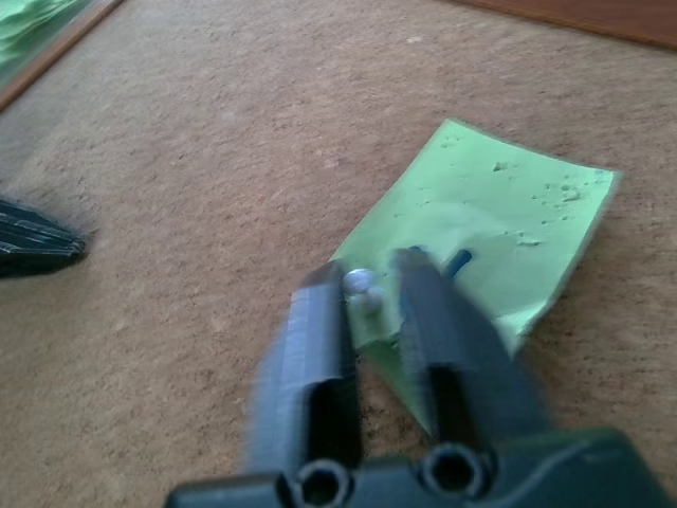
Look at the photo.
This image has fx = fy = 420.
line length the tiny pale-headed pushpin seen at 358,280 to the small light-green square paper note seen at 507,229:
0.045 metres
line length the spot at 391,95 to the spot at 633,377:
0.115 metres
line length the spot at 147,35 to the spot at 459,209:
0.187 metres
line length the spot at 96,291 to the spot at 568,261:
0.147 metres
range to the tiny pale-headed pushpin seen at 358,280:
0.104 metres
